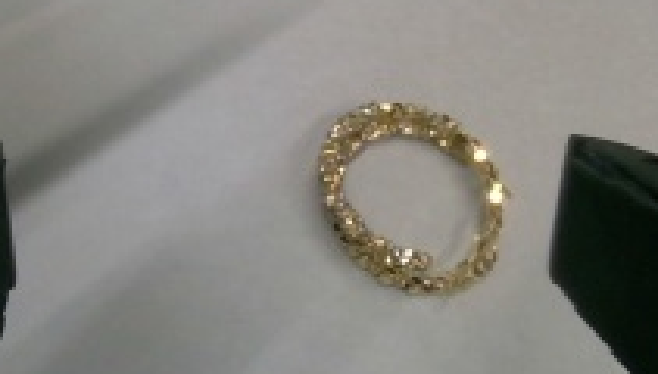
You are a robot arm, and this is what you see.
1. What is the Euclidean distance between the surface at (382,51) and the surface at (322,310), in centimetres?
7.5 cm
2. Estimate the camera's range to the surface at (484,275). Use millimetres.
161 mm
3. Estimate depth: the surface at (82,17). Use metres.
0.164 m
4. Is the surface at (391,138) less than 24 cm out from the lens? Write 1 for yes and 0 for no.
1
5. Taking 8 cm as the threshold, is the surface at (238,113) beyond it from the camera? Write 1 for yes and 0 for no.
1
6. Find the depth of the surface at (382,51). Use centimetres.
18.5 cm
